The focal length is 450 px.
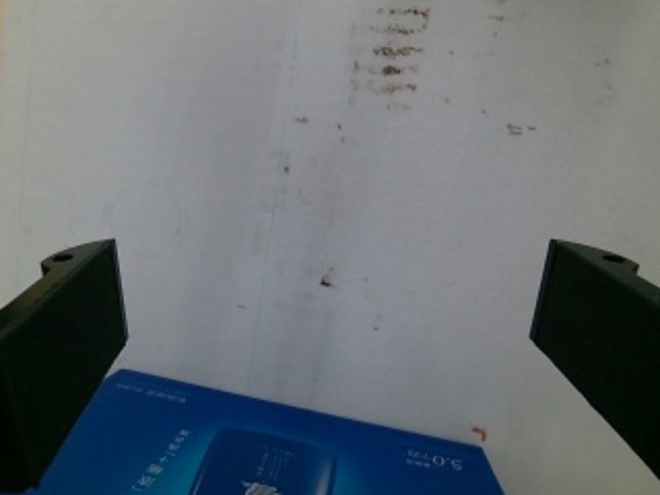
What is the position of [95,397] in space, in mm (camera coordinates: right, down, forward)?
(-140, 90, 255)

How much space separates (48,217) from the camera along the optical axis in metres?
0.29

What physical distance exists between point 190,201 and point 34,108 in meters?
0.13

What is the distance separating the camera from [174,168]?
28.6 cm

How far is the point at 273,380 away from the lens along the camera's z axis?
0.966ft

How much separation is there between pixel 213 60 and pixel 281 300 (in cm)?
15.9

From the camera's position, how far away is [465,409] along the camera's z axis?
11.40 inches

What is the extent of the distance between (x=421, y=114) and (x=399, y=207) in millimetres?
57

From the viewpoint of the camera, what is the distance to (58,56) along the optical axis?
283mm

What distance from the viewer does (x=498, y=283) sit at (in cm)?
28.2

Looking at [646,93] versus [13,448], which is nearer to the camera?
[13,448]

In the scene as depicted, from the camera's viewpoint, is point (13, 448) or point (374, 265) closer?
point (13, 448)

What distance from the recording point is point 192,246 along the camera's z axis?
290 millimetres

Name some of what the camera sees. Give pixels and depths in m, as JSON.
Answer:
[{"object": "blue box", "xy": [265, 454], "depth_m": 0.234}]

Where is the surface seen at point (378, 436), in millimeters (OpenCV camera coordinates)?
(29, 116, 278)

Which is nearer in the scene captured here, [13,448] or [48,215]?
[13,448]

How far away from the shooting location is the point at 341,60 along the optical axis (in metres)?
0.27
